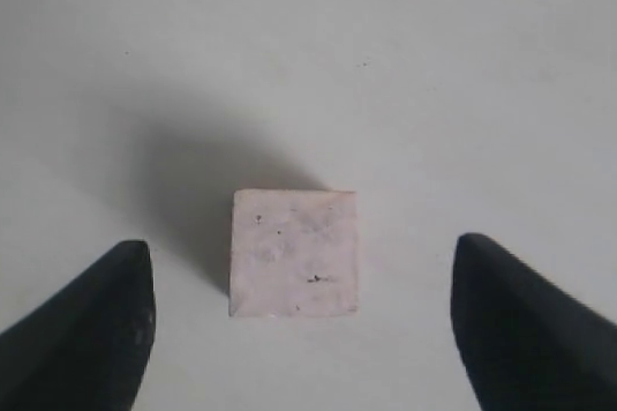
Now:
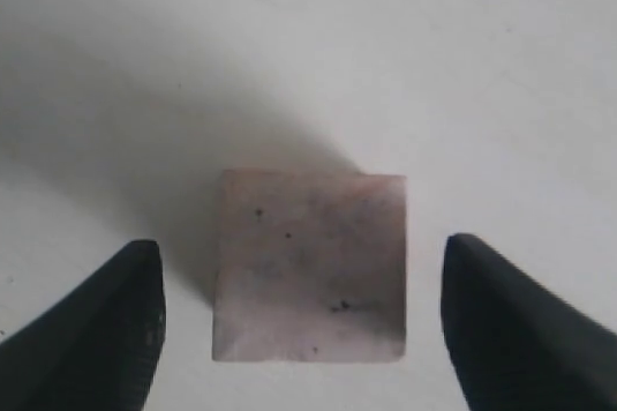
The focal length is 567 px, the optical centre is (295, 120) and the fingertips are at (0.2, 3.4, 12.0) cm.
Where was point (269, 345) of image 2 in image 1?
[266, 306]
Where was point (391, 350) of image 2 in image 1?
[348, 308]
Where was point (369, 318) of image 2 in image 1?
[333, 287]
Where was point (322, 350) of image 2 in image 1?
[302, 308]
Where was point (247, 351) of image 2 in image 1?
[251, 310]
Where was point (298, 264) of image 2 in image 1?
[285, 252]
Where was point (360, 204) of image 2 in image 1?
[326, 211]
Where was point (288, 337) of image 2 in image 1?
[279, 300]
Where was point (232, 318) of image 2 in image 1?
[241, 288]
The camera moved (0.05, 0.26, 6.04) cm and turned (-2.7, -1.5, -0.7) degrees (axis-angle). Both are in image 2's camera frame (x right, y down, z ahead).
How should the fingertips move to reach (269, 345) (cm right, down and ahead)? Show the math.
Match in image 1: (266, 306)
Lens distortion: small
Without the rotation = (266, 306) rotated by (2.7, 1.5, 0.7) degrees = (279, 276)
Disparity in y = 276 - 345 = -69 px
Pixels from centre = 276 - 120 = 156 px
Depth = (focal length · move down - pixels from centre · move ahead) / disparity = (567 · 0.26 - 156 · 6.04) / (-69) = (147.42 - 942.24) / (-69) = -794.82 / (-69) = 11.5 cm
Right of the camera = (x - centre x) · depth / focal length = (269 - 295) · 11.5 / 567 = -0.5 cm
Down from the camera = (y - centre y) · depth / focal length = (345 - 120) · 11.5 / 567 = 4.6 cm
Offset = (right, down, depth) - fingertips = (-0.5, 4.6, 11.5) - (0.2, 3.4, 12.0) = (-0.7, 1.2, -0.5) cm
Is that point where the fingertips would close? yes
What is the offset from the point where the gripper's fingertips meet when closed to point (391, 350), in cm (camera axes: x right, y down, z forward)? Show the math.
Match in image 1: (348, 308)
Lens distortion: small
Without the rotation = (348, 308) rotated by (2.7, 1.5, 0.7) degrees = (360, 280)
Disparity in y = 280 - 350 = -70 px
Pixels from centre = 280 - 120 = 160 px
Depth = (focal length · move down - pixels from centre · move ahead) / disparity = (567 · 0.26 - 160 · 6.04) / (-70) = (147.42 - 966.4) / (-70) = -818.98 / (-70) = 11.7 cm
Right of the camera = (x - centre x) · depth / focal length = (391 - 295) · 11.7 / 567 = 2.0 cm
Down from the camera = (y - centre y) · depth / focal length = (350 - 120) · 11.7 / 567 = 4.7 cm
Offset = (right, down, depth) - fingertips = (2.0, 4.7, 11.7) - (0.2, 3.4, 12.0) = (1.8, 1.3, -0.3) cm
Is that point where the fingertips would close? maybe
